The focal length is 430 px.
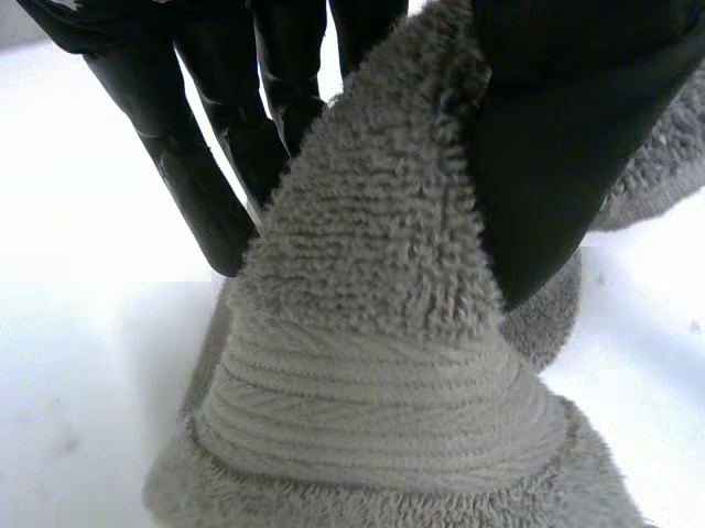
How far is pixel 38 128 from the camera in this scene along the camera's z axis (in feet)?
1.35

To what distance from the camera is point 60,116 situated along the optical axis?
1.389 ft

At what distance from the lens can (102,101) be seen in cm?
43.6

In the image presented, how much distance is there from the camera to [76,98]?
17.58 inches

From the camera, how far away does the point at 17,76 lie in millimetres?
500

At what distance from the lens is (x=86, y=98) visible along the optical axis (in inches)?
17.49
